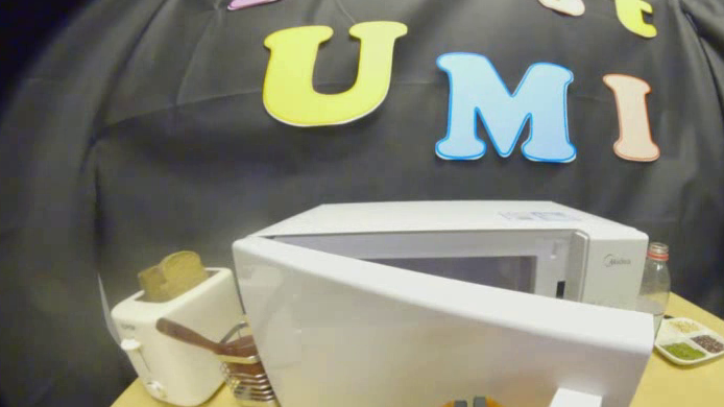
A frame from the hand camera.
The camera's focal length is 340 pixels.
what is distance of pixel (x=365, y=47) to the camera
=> Around 77.0 centimeters.
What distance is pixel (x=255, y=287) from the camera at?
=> Around 29.2 centimeters.
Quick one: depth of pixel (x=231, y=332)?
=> Around 45.2 centimeters.
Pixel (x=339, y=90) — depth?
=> Around 77.7 centimeters.
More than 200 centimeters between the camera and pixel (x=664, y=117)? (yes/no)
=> No.
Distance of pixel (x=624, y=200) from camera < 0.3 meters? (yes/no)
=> No.
